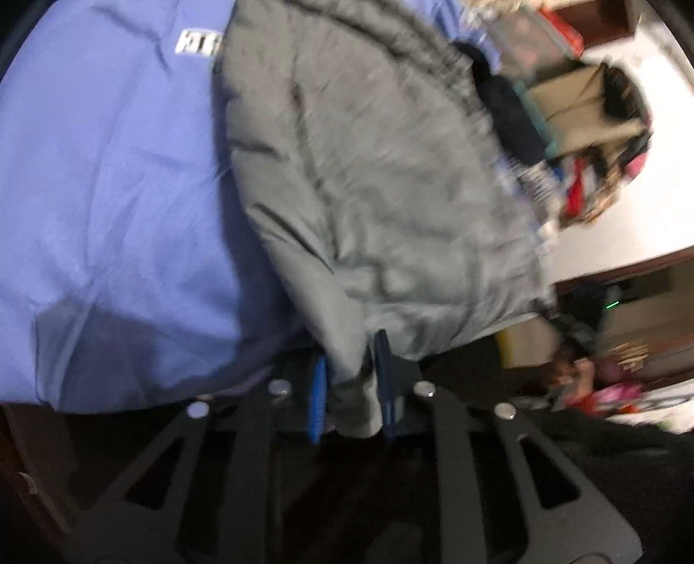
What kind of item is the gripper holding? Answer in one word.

Garment

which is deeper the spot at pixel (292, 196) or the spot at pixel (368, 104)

the spot at pixel (368, 104)

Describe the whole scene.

A dark two-fingered gripper is at the bottom of the view, closed around the lower edge of a grey puffy garment. A large piece of blue fabric with a white printed patch lies to the left. On the right is a blurry, cluttered area with bags, cloth and other colourful items against a pale surface.

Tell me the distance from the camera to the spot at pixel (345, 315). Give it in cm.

11.0cm

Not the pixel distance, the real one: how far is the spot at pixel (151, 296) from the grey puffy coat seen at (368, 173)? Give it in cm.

15.6cm

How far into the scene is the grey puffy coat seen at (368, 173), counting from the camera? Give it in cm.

17.9cm

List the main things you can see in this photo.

Blue fabric, grey puffy garment, gripper fingers, background clutter

